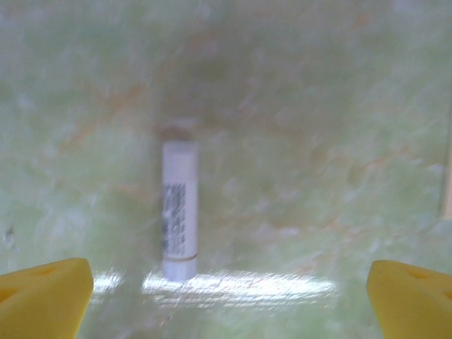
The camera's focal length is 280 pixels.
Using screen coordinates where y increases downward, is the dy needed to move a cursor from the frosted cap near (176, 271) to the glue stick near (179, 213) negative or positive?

negative

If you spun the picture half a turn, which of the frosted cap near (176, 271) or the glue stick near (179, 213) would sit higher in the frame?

the frosted cap

